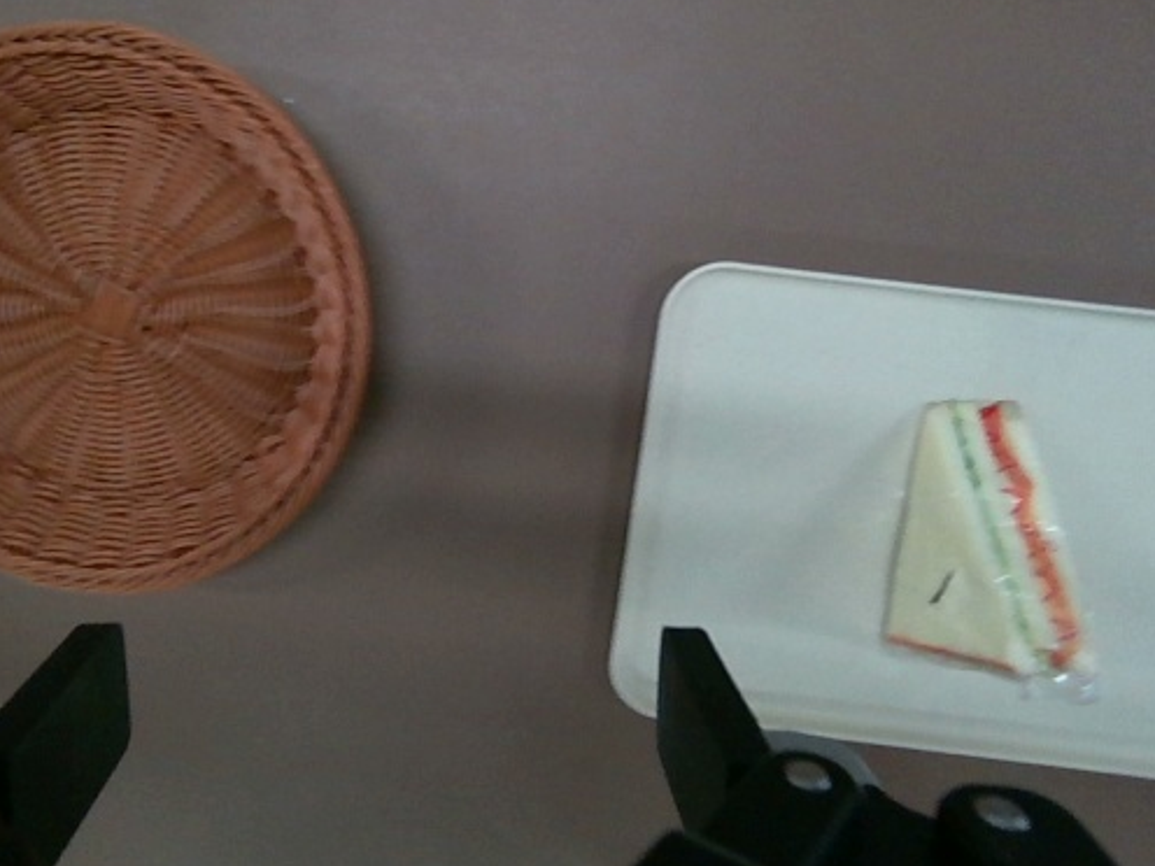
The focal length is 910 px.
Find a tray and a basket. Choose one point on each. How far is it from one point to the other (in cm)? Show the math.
Tray: at (795, 380), depth ≈ 49.5 cm
Basket: at (91, 287), depth ≈ 49.4 cm
Offset across the image ≈ 38.9 cm
Depth offset = 49.5 - 49.4 = 0.1 cm
Distance = sqrt(offset across the image^2 + depth offset^2) = sqrt(38.9^2 + 0.1^2) = 38.9 cm
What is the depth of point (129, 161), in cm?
48.3
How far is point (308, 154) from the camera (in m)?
0.433
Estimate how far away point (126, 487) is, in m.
0.513
